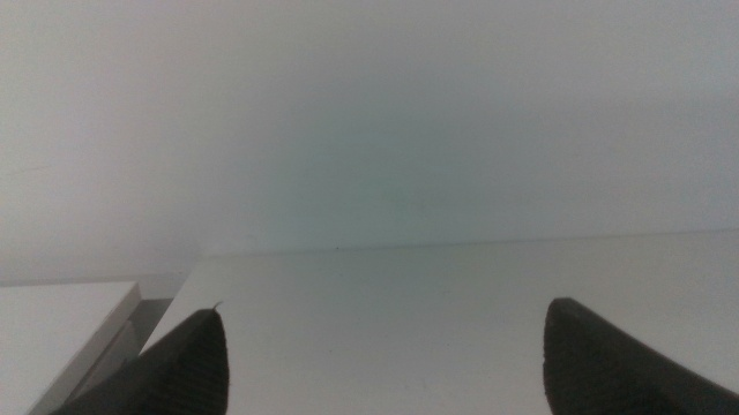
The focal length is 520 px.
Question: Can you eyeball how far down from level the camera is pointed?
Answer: Around 21 deg

